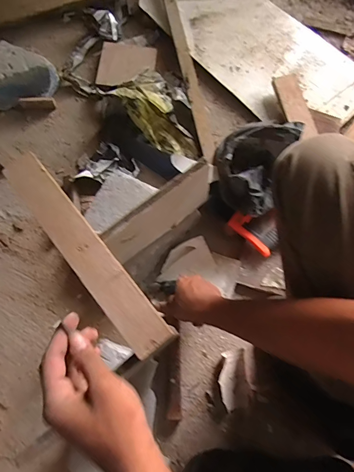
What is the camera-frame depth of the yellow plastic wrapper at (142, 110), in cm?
75.2
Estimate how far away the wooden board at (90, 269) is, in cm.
48.4
